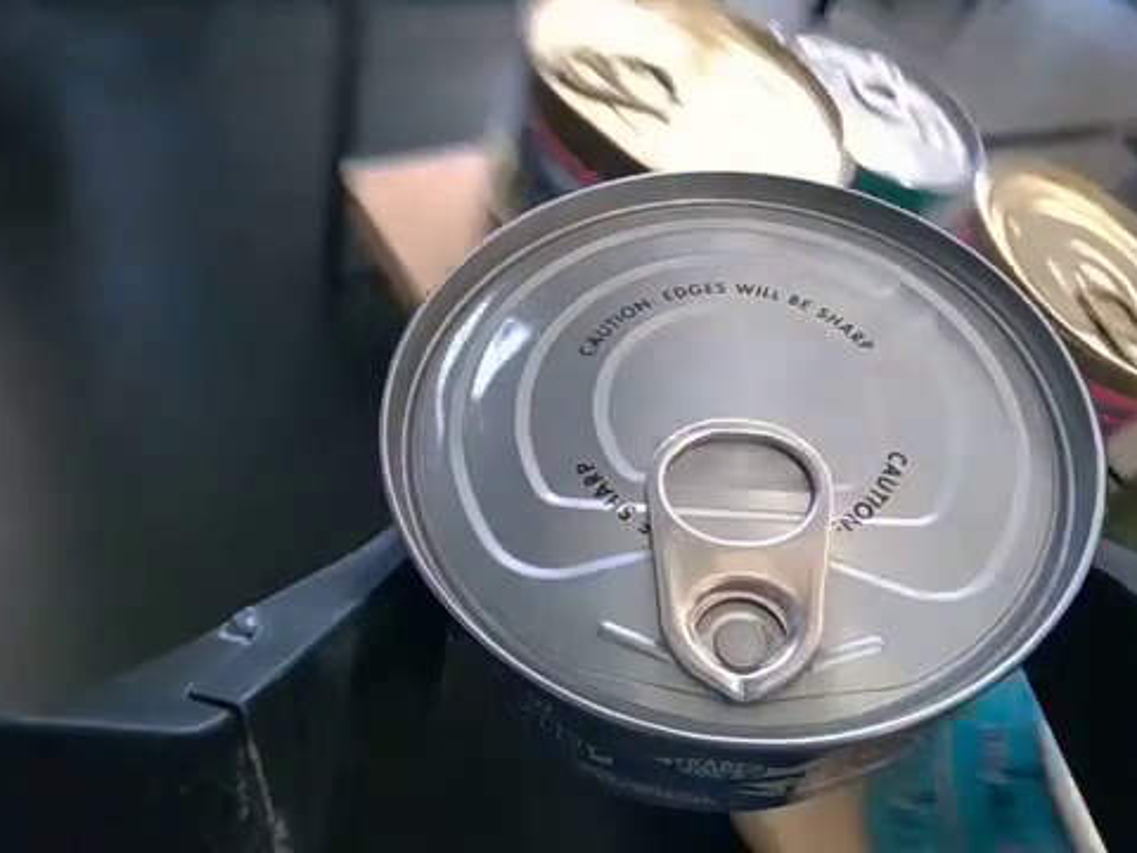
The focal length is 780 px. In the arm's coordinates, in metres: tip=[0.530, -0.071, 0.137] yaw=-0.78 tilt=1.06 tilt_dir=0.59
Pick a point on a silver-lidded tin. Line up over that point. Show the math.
Silver-lidded tin: pixel (742, 451)
Going straight down, the gripper lands at: (742, 553)
Gap right in the picture ≈ -0.011 m
Gap up in the picture ≈ -0.001 m
Picture right, in the arm's axes = (cos(yaw), sin(yaw)) = (cos(-0.78), sin(-0.78)) = (0.711, -0.703)
Picture up, in the arm's axes = (-sin(yaw), cos(yaw)) = (0.703, 0.711)
Move = gap right × picture right + gap up × picture up = -0.011 × (0.711, -0.703) + (-0.001) × (0.703, 0.711) = (-0.009, 0.007) m
Target = tip + move = (0.530, -0.071) + (-0.009, 0.007) = (0.521, -0.064) m
Distance to move = √((-0.009)² + 0.007²) = 0.011 m
Already lined up (within 0.02 m)? 0.011 < 0.02, so yes
